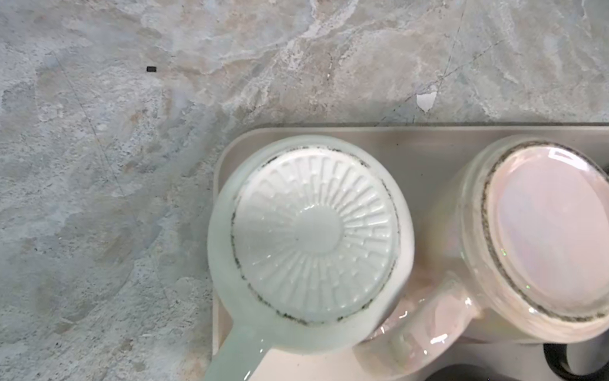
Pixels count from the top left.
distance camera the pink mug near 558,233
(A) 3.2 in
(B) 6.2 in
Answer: B
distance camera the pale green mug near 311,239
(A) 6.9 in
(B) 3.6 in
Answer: A
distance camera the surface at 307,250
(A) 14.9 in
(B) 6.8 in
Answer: B
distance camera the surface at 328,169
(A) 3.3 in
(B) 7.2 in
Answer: B
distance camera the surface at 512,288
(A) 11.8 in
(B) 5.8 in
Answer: B
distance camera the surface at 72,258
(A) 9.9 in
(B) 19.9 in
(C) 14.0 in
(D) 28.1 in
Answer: A
